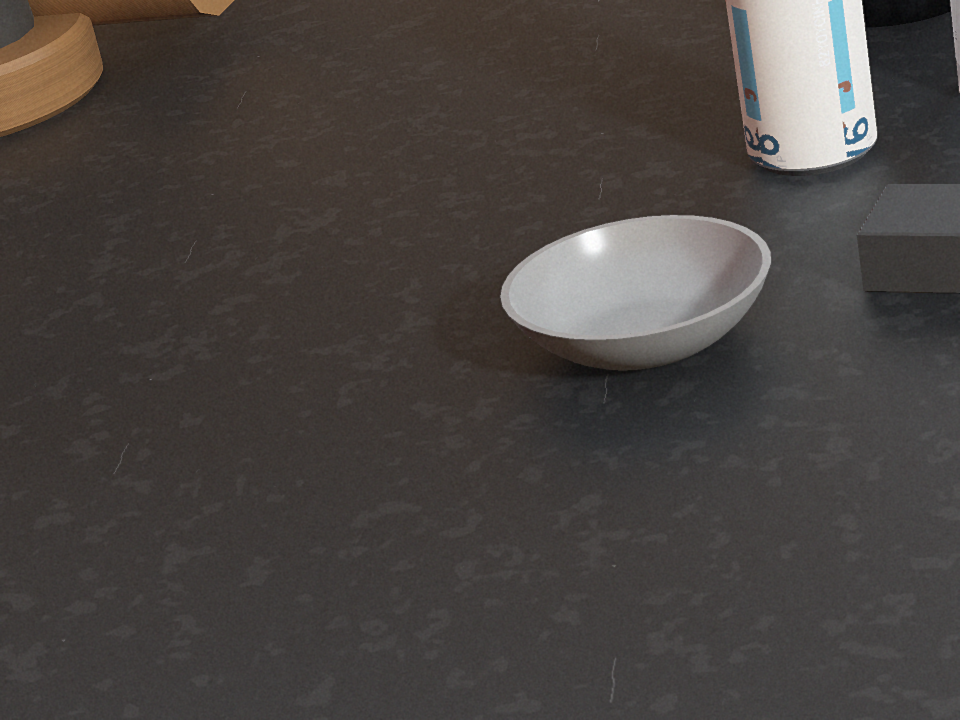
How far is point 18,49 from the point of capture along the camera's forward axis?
3.897 feet

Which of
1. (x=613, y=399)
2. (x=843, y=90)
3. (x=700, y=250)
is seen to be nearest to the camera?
(x=613, y=399)

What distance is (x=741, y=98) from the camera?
969 millimetres

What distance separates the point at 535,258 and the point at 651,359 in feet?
0.257

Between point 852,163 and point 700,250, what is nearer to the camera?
point 700,250

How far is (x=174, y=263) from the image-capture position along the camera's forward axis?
1.005m

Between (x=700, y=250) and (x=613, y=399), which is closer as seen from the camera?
(x=613, y=399)

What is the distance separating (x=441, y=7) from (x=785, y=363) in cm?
46.3

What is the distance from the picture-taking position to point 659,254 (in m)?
0.891

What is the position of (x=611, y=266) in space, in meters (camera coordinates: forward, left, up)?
(0.892, -0.049, 0.035)

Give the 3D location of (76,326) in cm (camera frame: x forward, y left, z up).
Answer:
(96.6, 16.3, 1.4)

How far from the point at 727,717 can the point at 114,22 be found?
696mm

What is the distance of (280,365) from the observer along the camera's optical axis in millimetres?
900

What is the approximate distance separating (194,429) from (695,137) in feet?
0.908

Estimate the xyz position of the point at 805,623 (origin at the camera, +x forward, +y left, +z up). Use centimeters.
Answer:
(68.9, -9.4, -7.6)

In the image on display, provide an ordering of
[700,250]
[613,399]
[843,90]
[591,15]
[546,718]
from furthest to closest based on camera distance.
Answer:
[591,15] > [843,90] > [700,250] > [613,399] > [546,718]

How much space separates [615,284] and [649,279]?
0.013 m

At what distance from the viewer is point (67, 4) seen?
121.7 centimetres

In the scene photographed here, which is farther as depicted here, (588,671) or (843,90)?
(843,90)

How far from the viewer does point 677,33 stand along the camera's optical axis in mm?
1139

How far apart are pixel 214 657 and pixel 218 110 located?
0.481 m

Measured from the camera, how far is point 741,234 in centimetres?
86.8

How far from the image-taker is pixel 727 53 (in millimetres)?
1104
